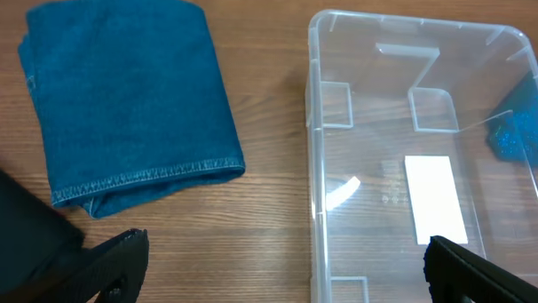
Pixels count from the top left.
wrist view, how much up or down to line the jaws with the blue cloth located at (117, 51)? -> Roughly 1.7 cm up.
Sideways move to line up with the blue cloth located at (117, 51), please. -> Something like 21.9 cm left.
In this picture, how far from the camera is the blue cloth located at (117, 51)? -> Roughly 37.2 cm from the viewpoint.
